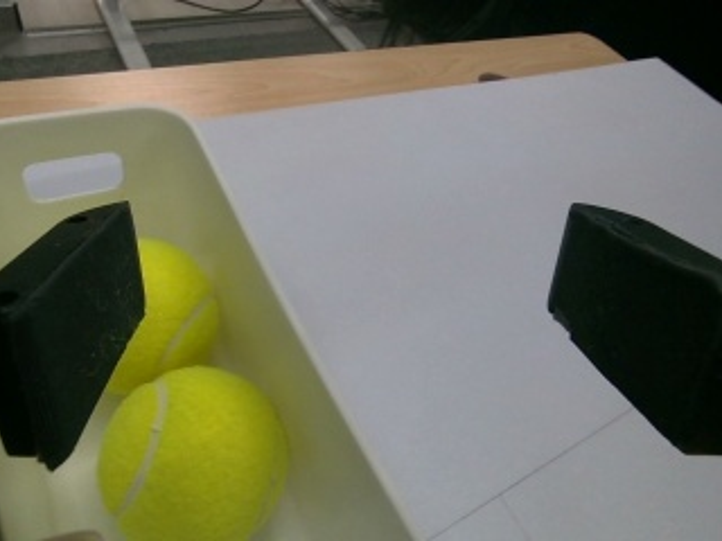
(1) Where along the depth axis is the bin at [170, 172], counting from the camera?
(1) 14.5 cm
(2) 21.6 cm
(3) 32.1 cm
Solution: (2) 21.6 cm
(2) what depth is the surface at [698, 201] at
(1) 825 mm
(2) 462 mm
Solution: (2) 462 mm
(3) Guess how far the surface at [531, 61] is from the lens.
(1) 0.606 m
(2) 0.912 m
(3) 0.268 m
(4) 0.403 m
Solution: (1) 0.606 m
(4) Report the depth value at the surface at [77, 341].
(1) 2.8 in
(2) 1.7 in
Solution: (1) 2.8 in
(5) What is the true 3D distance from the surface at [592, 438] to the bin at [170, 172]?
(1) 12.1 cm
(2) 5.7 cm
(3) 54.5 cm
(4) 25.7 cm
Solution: (4) 25.7 cm
